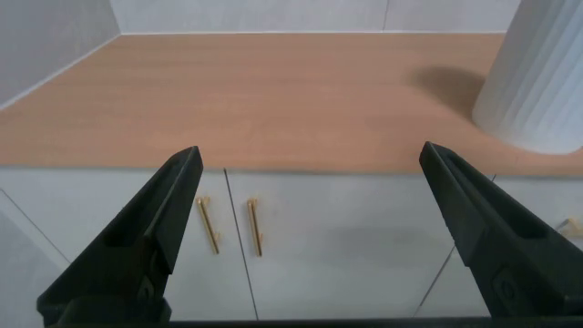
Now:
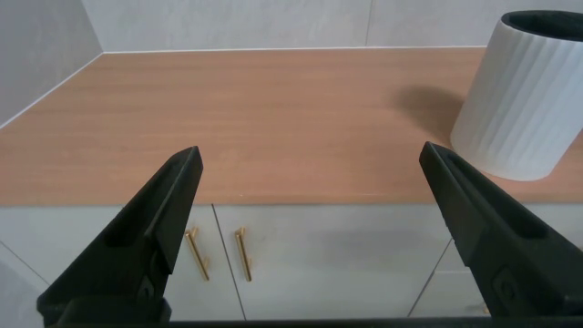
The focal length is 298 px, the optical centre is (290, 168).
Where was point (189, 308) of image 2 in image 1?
[198, 287]
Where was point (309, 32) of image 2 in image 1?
[326, 15]
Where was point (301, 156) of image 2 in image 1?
[317, 126]
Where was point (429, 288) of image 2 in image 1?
[444, 274]
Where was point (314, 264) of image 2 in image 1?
[326, 242]
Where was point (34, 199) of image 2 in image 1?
[49, 160]
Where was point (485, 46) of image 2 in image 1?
[508, 31]
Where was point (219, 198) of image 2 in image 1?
[233, 162]
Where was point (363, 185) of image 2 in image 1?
[379, 154]
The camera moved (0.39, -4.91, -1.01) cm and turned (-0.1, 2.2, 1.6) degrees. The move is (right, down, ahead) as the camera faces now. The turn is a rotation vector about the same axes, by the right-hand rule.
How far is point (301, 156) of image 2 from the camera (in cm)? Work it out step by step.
Same point in image 1: (317, 126)
Lens distortion: small
Without the rotation = (317, 126) rotated by (0.1, -2.2, -1.6) degrees = (304, 125)
Parallax in y = 125 − 156 = -31 px
Pixels from centre = 125 − 168 = -43 px
Depth = (focal length × move down − pixels from centre × move ahead) / parallax = (298 × (-4.91) − (-43) × (-1.01)) / (-31) = (-1463.18 − 43.43) / (-31) = -1506.61 / (-31) = 48.6 cm
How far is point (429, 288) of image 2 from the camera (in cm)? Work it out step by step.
Same point in image 1: (444, 274)
Lens distortion: small
Without the rotation = (444, 274) rotated by (0.1, -2.2, -1.6) degrees = (433, 267)
Parallax in y = 267 − 288 = -21 px
Pixels from centre = 267 − 168 = 99 px
Depth = (focal length × move down − pixels from centre × move ahead) / parallax = (298 × (-4.91) − 99 × (-1.01)) / (-21) = (-1463.18 − (-99.99)) / (-21) = -1363.19 / (-21) = 64.9 cm
